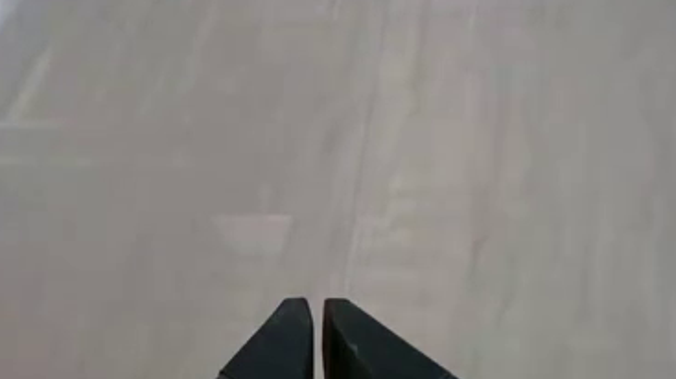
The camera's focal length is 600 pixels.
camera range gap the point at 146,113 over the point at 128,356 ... 2 inches
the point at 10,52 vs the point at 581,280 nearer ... the point at 581,280
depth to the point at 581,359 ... 5 inches
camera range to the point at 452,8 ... 8 inches
